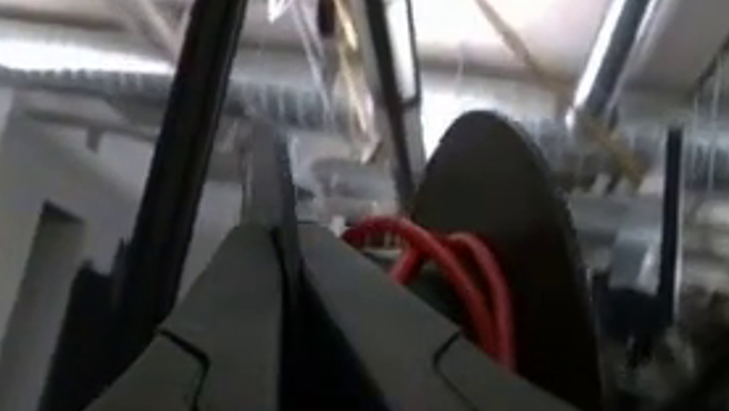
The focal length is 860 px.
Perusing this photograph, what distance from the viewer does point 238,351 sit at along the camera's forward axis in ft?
0.233

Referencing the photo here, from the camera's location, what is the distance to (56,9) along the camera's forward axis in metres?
4.554

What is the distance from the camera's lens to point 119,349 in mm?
588

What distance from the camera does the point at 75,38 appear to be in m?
4.599

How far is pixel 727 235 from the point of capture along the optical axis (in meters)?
5.067

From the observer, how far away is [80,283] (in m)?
5.869

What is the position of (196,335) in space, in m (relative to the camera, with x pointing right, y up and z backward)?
(-0.015, -0.011, -0.073)

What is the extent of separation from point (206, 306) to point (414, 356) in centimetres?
1.9

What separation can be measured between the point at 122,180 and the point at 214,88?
548.5 centimetres

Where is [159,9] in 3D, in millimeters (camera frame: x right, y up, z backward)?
(-1049, 1001, -4214)

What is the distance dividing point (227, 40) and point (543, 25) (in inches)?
130.78

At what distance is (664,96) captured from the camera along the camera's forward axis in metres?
4.319

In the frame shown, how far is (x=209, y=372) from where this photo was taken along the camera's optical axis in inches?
2.65

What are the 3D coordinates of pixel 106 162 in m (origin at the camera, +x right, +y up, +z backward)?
(-1.835, 0.298, -5.885)

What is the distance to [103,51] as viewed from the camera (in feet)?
15.083
